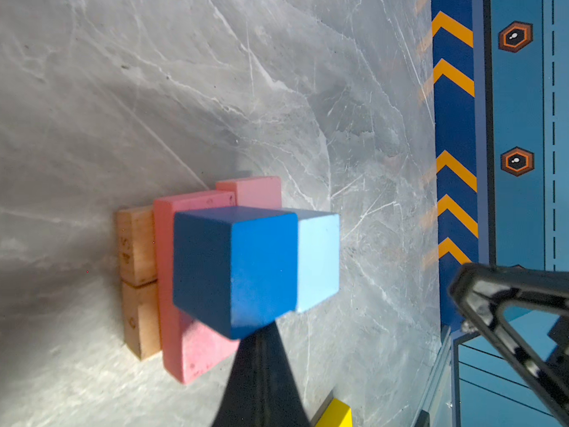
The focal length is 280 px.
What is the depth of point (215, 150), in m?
0.145
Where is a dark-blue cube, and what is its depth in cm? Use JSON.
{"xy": [235, 245], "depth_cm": 7.5}
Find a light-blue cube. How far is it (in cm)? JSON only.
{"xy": [320, 225], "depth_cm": 10.6}
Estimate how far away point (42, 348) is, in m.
0.093
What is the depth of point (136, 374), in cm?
11.6
